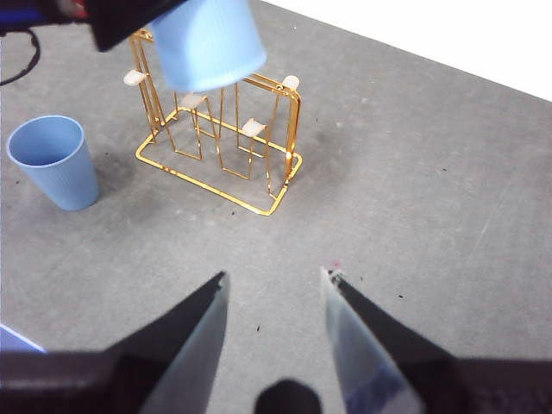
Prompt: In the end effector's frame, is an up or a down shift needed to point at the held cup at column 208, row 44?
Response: Up

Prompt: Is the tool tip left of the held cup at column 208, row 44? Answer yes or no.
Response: No

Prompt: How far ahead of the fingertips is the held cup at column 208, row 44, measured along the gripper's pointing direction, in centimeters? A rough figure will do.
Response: 18 cm

